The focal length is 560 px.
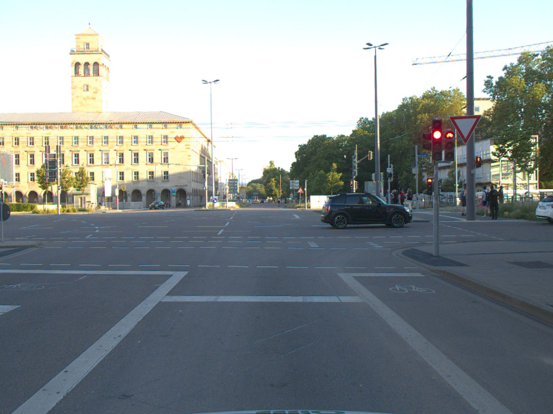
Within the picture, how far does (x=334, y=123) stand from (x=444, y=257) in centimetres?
2816

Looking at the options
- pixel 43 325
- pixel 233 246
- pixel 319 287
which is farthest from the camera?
pixel 233 246

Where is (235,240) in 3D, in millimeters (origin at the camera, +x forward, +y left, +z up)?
(19964, 1457, -1164)

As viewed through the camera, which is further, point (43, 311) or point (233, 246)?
point (233, 246)

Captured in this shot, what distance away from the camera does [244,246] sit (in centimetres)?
1798

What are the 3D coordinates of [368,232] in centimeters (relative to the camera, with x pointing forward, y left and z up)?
(2325, -381, -102)

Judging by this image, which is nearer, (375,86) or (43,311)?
(43,311)

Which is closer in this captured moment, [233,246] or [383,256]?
[383,256]

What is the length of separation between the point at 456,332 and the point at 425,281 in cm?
430

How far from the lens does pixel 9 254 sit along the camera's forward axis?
50.1 feet

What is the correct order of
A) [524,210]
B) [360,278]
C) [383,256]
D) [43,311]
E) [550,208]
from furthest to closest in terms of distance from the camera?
[524,210] > [550,208] > [383,256] > [360,278] > [43,311]

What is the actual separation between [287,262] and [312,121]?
1131 inches

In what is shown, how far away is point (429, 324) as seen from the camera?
23.4 feet

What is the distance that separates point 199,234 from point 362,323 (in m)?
16.5

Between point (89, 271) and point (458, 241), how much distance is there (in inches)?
522

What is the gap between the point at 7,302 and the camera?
27.4ft

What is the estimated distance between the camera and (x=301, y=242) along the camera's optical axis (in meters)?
19.6

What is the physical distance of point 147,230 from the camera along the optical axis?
82.3ft

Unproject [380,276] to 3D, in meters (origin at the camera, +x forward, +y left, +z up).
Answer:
(11.54, -2.13, -1.37)

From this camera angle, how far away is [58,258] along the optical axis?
46.9 ft

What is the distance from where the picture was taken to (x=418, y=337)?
6487 mm

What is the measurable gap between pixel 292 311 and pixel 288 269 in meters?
4.79

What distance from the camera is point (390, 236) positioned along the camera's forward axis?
70.9 ft
